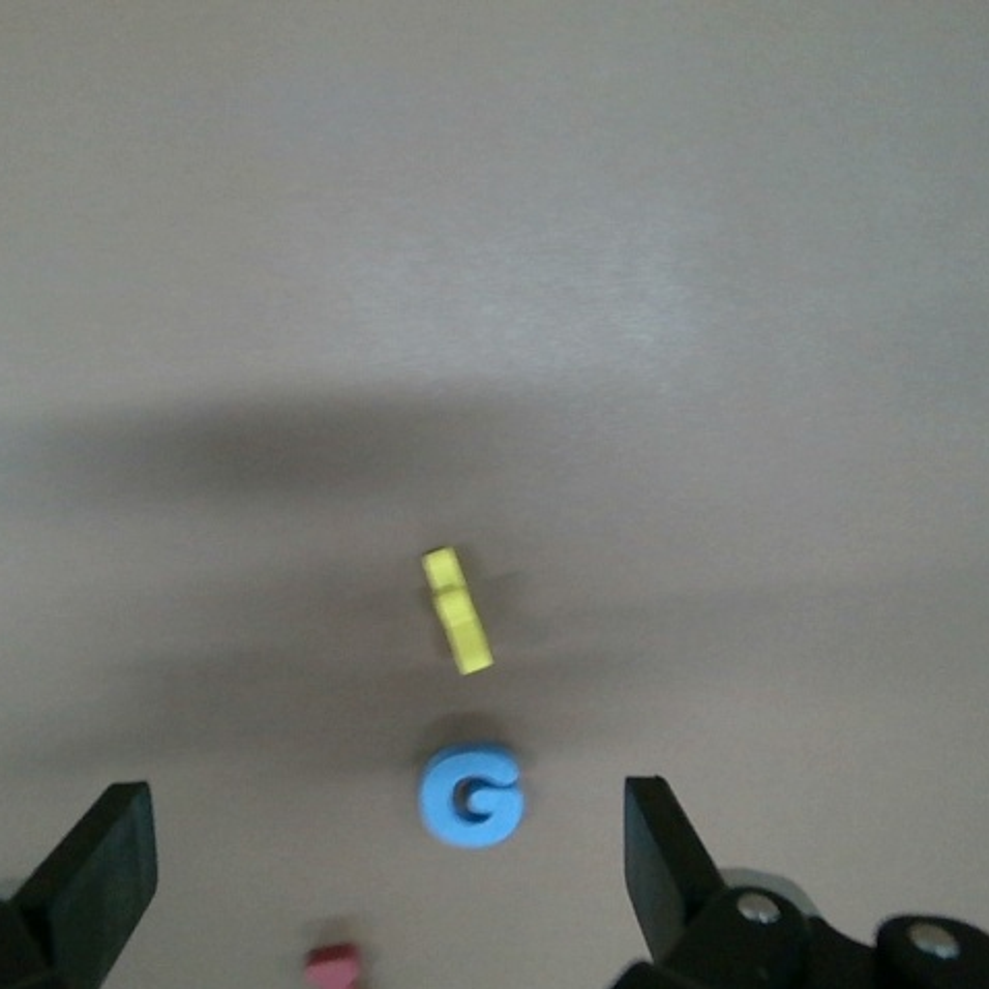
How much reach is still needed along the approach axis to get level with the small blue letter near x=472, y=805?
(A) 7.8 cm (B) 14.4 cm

A

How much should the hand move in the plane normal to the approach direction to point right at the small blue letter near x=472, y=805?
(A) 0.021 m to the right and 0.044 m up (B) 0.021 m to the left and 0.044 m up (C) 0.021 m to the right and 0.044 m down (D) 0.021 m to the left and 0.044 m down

C

